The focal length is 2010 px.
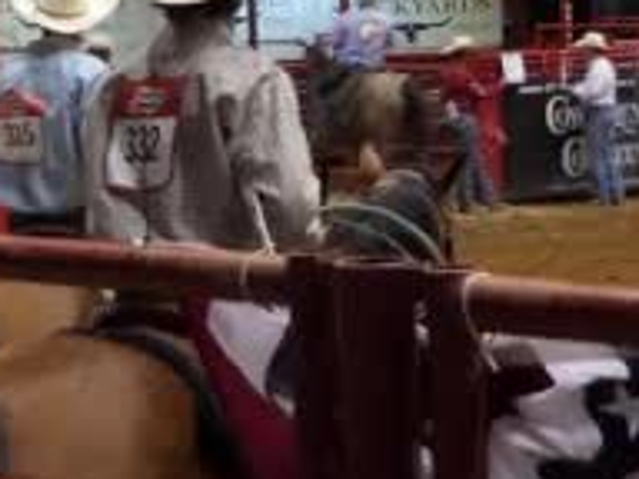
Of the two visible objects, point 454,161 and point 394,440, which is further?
point 454,161

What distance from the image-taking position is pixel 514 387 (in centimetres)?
200

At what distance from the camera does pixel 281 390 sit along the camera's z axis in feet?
7.63

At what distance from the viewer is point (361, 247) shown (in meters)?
3.74

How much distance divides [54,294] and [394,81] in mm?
1133

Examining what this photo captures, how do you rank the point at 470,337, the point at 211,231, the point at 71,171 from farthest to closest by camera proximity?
the point at 71,171, the point at 211,231, the point at 470,337

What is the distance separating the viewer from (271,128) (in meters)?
4.39

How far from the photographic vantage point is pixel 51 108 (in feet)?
20.1

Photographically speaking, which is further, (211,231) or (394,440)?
(211,231)

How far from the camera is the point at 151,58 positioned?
4.59 m

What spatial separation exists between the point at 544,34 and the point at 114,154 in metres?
21.0

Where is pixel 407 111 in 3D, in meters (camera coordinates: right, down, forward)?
(0.21, -0.31, 4.86)

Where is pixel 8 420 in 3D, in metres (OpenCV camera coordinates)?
(-0.50, 0.29, 3.25)

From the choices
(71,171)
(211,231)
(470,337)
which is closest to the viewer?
(470,337)

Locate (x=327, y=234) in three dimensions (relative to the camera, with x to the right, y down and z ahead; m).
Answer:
(0.02, -0.01, 3.89)

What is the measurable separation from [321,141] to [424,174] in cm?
58

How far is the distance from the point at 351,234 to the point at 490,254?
10662mm

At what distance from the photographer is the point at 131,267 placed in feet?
7.44

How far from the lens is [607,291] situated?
186 centimetres

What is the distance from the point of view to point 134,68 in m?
4.63

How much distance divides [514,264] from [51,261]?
11.5m

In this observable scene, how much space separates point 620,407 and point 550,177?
17132 millimetres

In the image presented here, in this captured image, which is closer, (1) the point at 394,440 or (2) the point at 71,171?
(1) the point at 394,440
